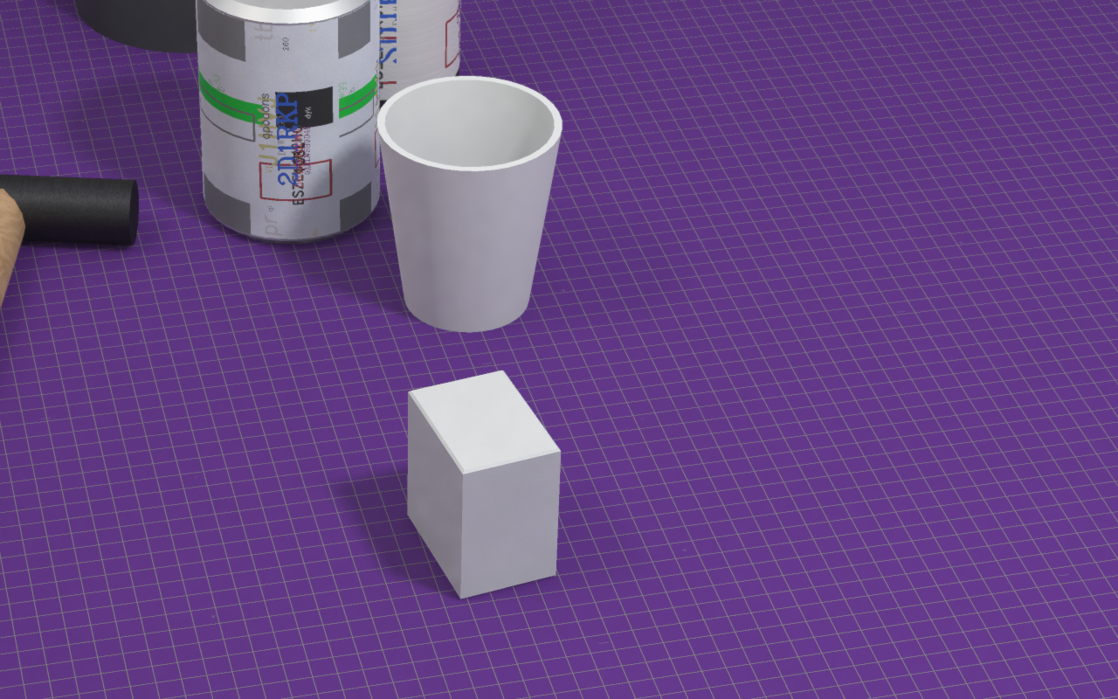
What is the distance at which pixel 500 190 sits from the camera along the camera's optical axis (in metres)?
1.183

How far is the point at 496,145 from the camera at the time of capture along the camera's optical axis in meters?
1.241

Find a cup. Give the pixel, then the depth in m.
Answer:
[468,211], 1.187 m

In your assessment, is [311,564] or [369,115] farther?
[369,115]

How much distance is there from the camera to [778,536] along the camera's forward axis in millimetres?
1129

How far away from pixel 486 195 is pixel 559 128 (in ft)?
0.142

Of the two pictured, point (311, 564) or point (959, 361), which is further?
point (959, 361)

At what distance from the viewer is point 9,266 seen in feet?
4.034

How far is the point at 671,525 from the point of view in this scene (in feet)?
3.714

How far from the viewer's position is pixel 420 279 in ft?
4.000

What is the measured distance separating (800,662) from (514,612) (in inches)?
4.03

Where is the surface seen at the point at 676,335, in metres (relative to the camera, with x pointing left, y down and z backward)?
(-0.047, -0.006, -1.233)

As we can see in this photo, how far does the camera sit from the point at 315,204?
1.265 metres

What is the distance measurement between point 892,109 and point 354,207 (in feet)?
0.858

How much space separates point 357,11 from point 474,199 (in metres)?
0.101

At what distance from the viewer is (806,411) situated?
1.193 meters

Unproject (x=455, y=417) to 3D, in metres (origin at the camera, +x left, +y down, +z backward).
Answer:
(0.036, 0.024, -1.086)

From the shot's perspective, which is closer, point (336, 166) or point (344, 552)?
point (344, 552)
